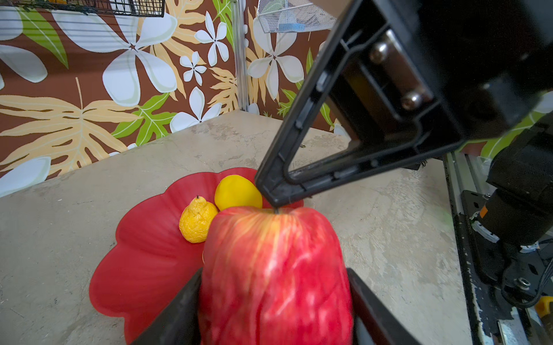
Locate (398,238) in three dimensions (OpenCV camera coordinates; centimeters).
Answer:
(18.9, 9.8, 29.8)

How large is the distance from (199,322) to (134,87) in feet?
2.041

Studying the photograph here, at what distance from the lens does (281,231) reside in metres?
0.068

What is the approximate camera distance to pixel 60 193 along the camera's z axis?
36.9cm

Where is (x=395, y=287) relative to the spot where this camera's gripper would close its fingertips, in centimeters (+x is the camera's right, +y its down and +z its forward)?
(15.0, 8.5, 14.5)

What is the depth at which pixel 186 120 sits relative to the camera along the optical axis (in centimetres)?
67.2

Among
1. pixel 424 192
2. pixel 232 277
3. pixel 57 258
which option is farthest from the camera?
pixel 424 192

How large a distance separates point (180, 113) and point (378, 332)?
28.30 inches

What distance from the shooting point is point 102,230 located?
30.1cm

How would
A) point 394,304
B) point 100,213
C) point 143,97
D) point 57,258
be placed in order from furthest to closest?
point 143,97 → point 100,213 → point 57,258 → point 394,304

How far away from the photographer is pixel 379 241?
293 mm

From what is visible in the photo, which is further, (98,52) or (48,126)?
(98,52)

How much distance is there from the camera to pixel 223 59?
0.728m

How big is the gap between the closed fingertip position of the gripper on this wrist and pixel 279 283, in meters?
0.039

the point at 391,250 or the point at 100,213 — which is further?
the point at 100,213

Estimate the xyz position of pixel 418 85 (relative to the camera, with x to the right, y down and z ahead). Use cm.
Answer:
(5.3, -2.9, 7.1)

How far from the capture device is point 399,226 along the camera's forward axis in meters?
0.318

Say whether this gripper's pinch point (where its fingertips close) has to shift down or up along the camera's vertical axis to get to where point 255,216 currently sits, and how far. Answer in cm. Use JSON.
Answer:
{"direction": "up", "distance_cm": 3.4}

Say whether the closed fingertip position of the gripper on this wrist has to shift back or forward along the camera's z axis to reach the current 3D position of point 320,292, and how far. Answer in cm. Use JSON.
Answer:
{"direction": "back", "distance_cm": 3.2}

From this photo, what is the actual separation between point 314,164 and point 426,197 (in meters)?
0.396

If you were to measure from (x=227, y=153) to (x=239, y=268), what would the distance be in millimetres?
461

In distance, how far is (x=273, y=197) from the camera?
3.45 inches

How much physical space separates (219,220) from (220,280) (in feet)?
0.071

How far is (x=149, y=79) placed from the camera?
54.2cm

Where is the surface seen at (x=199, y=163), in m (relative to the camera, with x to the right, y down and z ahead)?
(-0.181, -0.015, 0.461)

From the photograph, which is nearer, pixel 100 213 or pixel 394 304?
pixel 394 304

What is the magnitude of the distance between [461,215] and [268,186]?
1.377 ft
